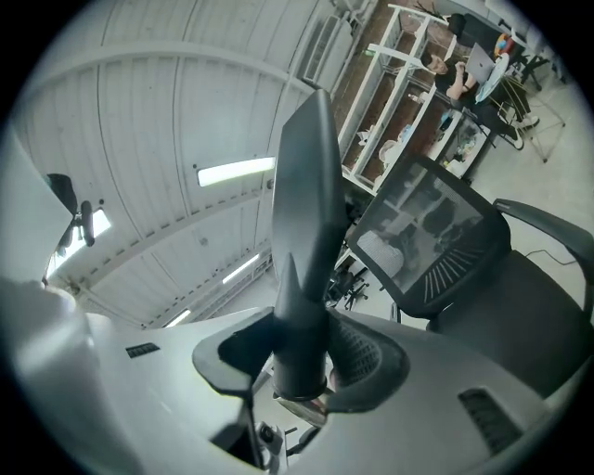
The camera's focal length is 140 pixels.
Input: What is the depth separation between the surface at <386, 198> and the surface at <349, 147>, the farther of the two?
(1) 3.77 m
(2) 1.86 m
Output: (2)
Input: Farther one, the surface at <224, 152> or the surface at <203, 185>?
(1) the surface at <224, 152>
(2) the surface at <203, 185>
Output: (1)
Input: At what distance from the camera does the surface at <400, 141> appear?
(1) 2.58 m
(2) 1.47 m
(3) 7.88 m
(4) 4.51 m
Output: (2)
